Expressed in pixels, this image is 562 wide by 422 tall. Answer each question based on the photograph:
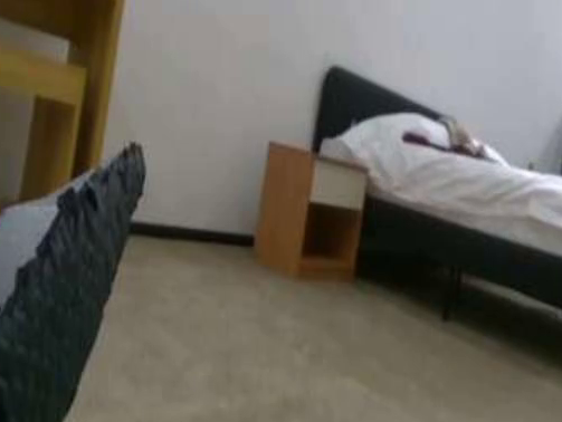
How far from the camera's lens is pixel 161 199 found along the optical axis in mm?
2578

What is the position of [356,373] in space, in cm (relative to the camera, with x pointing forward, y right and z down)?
(153.9, 21.5, 34.0)

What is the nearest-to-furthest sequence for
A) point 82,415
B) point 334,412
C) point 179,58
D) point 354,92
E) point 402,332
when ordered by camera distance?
point 82,415
point 334,412
point 402,332
point 179,58
point 354,92

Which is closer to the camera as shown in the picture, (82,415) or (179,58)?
(82,415)

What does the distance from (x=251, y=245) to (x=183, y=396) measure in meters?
1.767

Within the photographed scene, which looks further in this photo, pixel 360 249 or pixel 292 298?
pixel 360 249

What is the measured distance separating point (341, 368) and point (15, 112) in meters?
1.449

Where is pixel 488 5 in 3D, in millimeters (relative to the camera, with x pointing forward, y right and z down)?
(4015, 1594, -1185)

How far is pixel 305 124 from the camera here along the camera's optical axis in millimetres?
3053

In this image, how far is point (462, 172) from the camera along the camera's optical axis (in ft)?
7.966

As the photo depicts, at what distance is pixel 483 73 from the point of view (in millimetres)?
4093

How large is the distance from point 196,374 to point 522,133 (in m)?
4.072

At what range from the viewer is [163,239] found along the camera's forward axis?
8.454 feet

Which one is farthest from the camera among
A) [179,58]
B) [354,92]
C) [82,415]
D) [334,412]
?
[354,92]

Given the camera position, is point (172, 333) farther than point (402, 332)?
No

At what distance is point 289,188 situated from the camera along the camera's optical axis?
8.269 feet

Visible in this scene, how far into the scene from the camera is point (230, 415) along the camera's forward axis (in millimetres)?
1157

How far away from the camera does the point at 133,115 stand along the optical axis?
2.439m

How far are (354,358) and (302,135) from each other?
1.546 metres

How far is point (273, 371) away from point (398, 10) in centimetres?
246.0

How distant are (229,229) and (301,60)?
0.793 m

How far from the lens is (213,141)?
8.886ft

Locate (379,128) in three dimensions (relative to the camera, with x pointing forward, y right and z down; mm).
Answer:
(2857, 524, -328)
